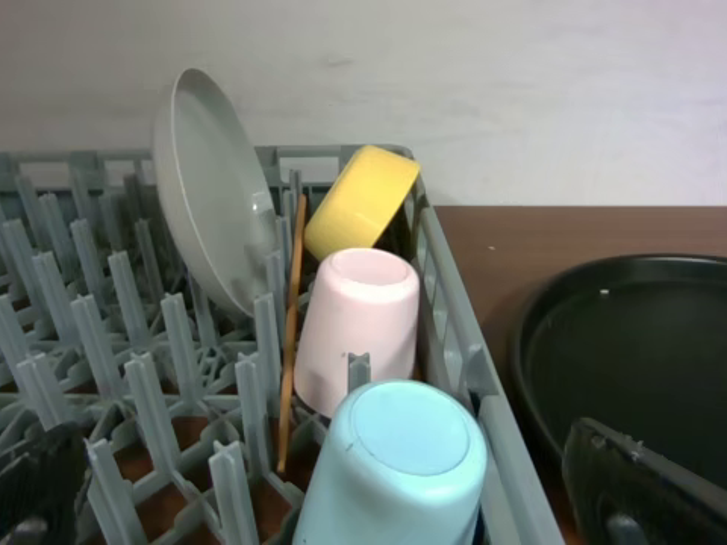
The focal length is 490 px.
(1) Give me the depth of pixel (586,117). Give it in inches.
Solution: about 22.5 inches
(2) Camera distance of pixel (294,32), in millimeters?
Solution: about 527 millimeters
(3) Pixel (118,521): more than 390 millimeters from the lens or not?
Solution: no
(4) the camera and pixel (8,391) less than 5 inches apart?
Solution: no
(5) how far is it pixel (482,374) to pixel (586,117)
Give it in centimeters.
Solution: about 46.0 centimeters
